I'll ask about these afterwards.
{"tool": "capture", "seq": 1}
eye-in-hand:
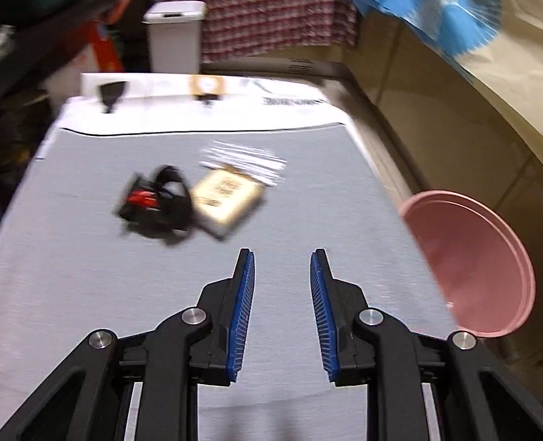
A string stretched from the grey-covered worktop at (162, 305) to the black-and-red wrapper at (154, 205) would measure 3.9 inches.
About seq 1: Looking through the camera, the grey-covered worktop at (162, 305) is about 9.9 inches away.
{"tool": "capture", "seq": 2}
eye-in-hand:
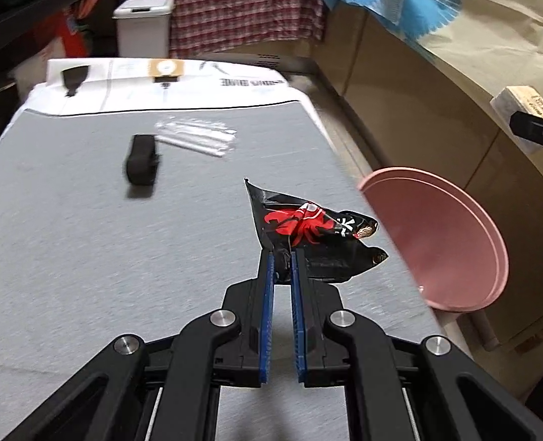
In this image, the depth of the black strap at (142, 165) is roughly 10.8 inches.
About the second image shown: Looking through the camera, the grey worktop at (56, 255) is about 8.9 inches away.
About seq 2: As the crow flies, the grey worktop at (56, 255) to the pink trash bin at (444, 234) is 21.6 inches.
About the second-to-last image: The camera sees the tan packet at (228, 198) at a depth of 12.1 inches.
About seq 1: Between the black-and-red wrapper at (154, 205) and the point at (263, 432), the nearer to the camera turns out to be the point at (263, 432).
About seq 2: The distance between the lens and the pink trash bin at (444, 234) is 18.9 inches.
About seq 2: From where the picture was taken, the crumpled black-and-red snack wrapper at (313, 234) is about 5.5 inches away.
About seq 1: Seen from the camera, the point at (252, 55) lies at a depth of 46.3 inches.
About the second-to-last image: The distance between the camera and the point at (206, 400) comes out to 8.1 inches.
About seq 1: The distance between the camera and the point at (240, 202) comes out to 12.1 inches.
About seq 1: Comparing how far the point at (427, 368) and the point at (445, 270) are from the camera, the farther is the point at (445, 270).
